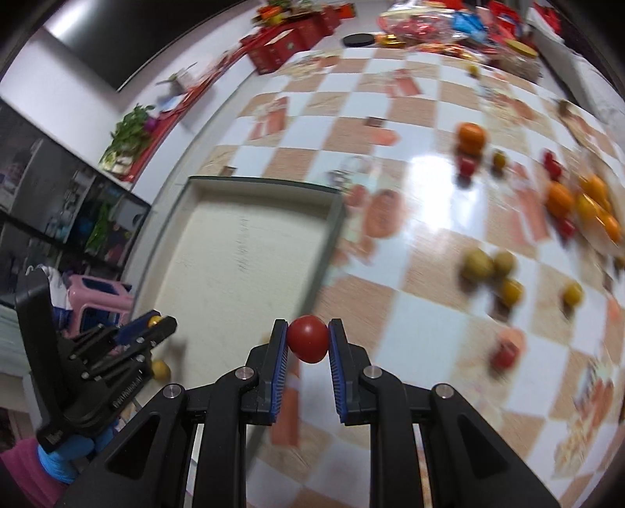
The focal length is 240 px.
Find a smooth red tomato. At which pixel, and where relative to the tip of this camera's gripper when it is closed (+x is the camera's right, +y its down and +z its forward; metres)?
[308,339], offset (0.000, -0.004, -0.025)

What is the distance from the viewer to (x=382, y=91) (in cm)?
26.5

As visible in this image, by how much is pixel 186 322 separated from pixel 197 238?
0.339 ft

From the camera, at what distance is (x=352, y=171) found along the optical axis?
0.237m

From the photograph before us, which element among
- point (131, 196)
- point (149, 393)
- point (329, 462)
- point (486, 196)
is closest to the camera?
point (329, 462)

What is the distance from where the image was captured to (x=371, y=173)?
0.228 metres

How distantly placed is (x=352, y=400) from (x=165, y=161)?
1.646m

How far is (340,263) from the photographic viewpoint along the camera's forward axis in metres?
0.210

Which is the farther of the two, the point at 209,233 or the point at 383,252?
the point at 209,233

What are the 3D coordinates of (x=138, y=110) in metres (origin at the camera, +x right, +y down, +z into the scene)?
(-1.094, -1.023, 1.022)

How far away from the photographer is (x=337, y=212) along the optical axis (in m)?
0.189

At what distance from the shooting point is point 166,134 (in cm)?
115.6

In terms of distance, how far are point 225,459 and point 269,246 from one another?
20.6 cm

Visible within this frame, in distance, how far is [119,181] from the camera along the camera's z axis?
3.376ft

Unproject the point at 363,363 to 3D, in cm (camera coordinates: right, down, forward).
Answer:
(2.1, 3.5, 8.1)

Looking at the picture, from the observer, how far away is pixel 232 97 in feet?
4.782

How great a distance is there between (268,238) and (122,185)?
1.402 m

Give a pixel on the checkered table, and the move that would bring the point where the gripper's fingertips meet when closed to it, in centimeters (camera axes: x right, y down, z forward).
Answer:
(410,203), offset (9.6, -9.5, 7.4)

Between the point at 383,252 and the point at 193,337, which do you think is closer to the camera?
the point at 383,252
